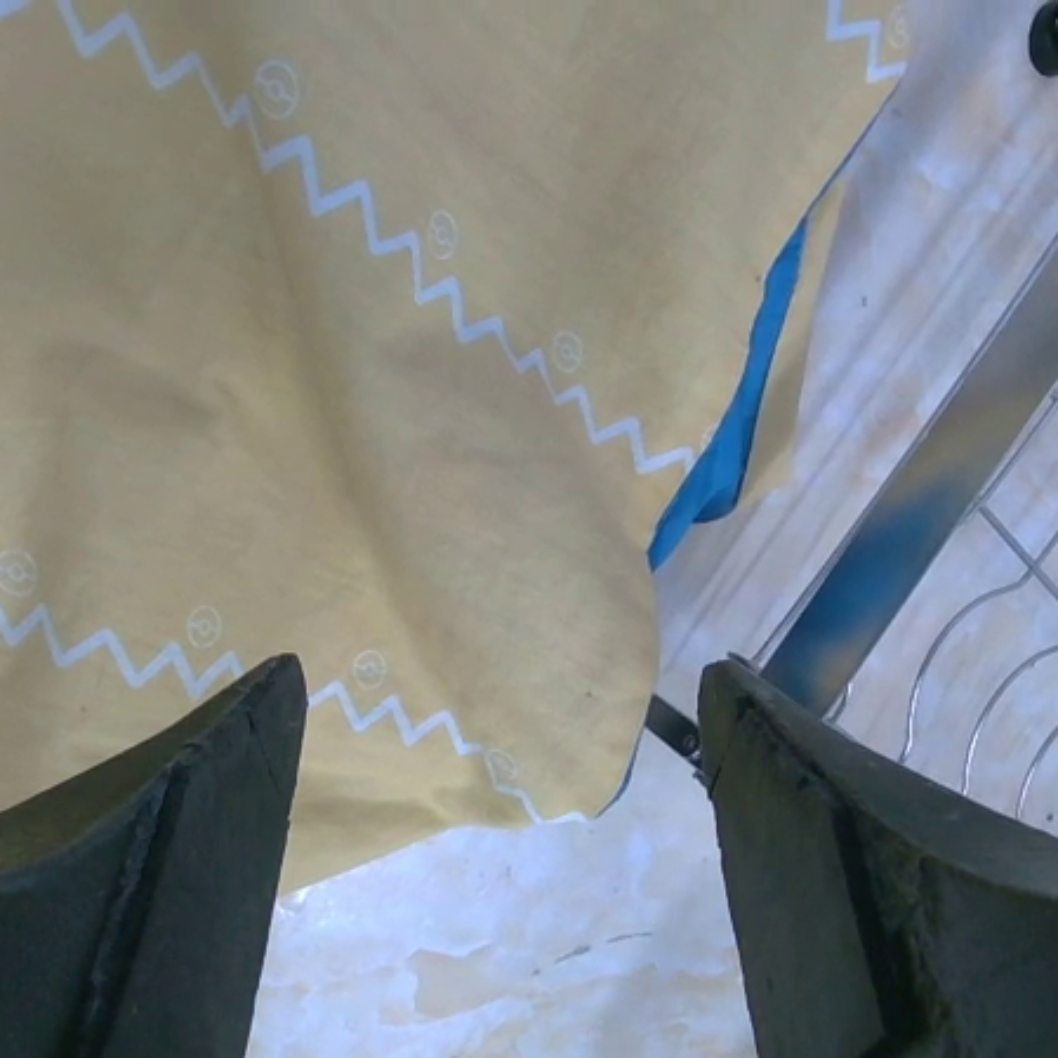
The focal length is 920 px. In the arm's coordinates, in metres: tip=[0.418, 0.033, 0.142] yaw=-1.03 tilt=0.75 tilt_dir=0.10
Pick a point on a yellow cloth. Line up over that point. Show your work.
Yellow cloth: pixel (180, 354)
Spot straight below the gripper: (354, 558)
Offset right in the image ≈ -0.042 m
Offset up in the image ≈ 0.056 m
Image right, in the arm's axes = (cos(yaw), sin(yaw)) = (cos(-1.03), sin(-1.03)) = (0.515, -0.857)
Image up, in the arm's axes = (-sin(yaw), cos(yaw)) = (0.857, 0.515)
Move = offset right × image right + offset up × image up = -0.042 × (0.515, -0.857) + 0.056 × (0.857, 0.515) = (0.026, 0.065) m
Target = tip + move = (0.418, 0.033) + (0.026, 0.065) = (0.444, 0.098) m
Length of the move = √(0.026² + 0.065²) = 0.070 m
Already lined up (within 0.02 m)? 0.070 ≥ 0.02, so no
